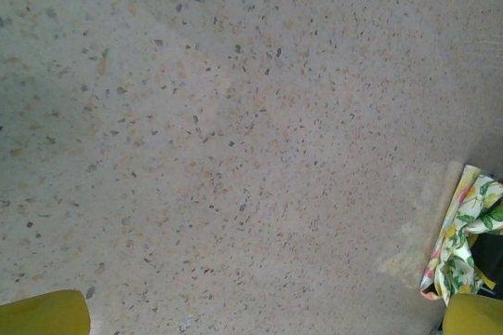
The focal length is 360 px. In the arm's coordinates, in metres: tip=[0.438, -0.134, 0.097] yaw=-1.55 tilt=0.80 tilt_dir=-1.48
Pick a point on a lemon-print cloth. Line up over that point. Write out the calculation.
Lemon-print cloth: pixel (483, 207)
Where the gripper would land: (118, 204)
Error right in the image ≈ 0.417 m
Error up in the image ≈ -0.145 m
Image right, in the arm's axes = (cos(yaw), sin(yaw)) = (cos(-1.55), sin(-1.55)) = (0.021, -1.000)
Image up, in the arm's axes = (-sin(yaw), cos(yaw)) = (1.000, 0.021)
Move = error right * image right + error up * image up = 0.417 * (0.021, -1.000) + (-0.145) * (1.000, 0.021) = (-0.136, -0.420) m
Target = tip + move = (0.438, -0.134) + (-0.136, -0.420) = (0.302, -0.554) m
Length of the move = sqrt((-0.136)^2 + (-0.420)^2) = 0.441 m
Lined up already (within 0.02 m)? 0.441 >= 0.02, so no
